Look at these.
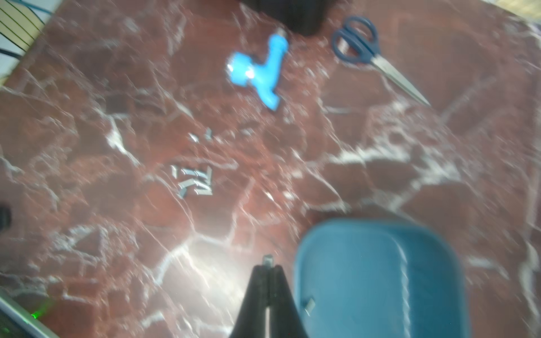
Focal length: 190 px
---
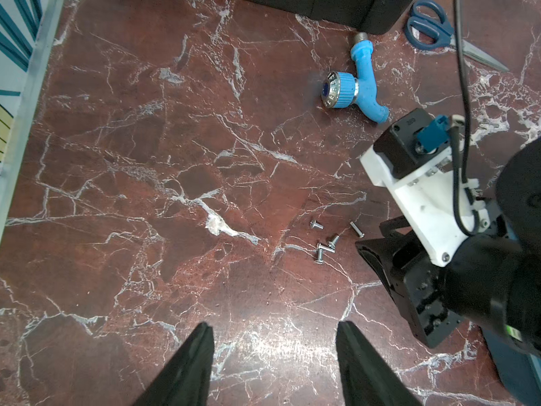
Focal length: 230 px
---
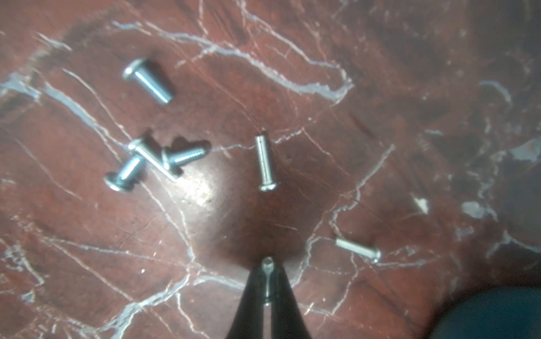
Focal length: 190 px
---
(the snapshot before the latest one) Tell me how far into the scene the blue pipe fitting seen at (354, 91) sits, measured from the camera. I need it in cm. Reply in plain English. The estimated depth of the blue pipe fitting seen at (354, 91) from the camera is 27.2cm.
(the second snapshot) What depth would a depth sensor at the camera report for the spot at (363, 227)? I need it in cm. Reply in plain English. Relative to the camera, the spot at (363, 227) sits at a depth of 28.7cm.
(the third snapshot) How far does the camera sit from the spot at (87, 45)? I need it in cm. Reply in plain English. The camera is separated from the spot at (87, 45) by 7.2cm.
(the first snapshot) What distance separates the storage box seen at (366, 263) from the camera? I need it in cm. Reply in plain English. The z-distance from the camera to the storage box seen at (366, 263) is 25.0cm.
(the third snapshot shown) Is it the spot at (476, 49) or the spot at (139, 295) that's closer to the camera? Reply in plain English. Weighing the spot at (476, 49) against the spot at (139, 295) for camera distance, the nearer is the spot at (476, 49).
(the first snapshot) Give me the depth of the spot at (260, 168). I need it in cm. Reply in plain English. The spot at (260, 168) is at a depth of 27.6cm.
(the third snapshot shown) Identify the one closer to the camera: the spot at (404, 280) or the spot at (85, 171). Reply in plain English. Between the spot at (404, 280) and the spot at (85, 171), the one closer to the camera is the spot at (85, 171).
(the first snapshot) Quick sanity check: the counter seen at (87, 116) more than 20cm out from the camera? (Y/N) Y.
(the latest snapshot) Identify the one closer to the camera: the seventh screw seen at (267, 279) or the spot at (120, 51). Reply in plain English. Between the seventh screw seen at (267, 279) and the spot at (120, 51), the one closer to the camera is the spot at (120, 51).
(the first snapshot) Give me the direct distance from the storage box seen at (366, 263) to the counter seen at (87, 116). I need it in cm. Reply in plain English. Straight-line distance, the storage box seen at (366, 263) to the counter seen at (87, 116): 45.6cm.
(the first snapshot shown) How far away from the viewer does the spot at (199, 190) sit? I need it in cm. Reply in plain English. The z-distance from the camera to the spot at (199, 190) is 27.5cm.
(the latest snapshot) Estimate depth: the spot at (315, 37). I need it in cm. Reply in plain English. From the lens, the spot at (315, 37) is about 7.2cm away.
